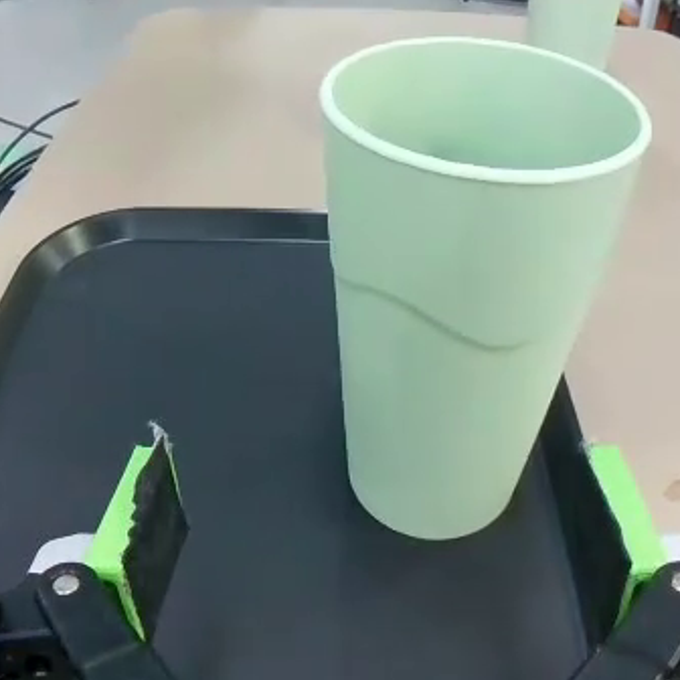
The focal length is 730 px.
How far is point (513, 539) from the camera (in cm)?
25.3
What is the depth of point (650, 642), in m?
0.078
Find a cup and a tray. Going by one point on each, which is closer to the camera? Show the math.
Cup: pixel (452, 300), depth ≈ 17.4 cm
Tray: pixel (187, 320), depth ≈ 34.1 cm
Comparison: 17.4 < 34.1
Closer to the camera: cup
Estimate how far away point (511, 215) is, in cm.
15.7
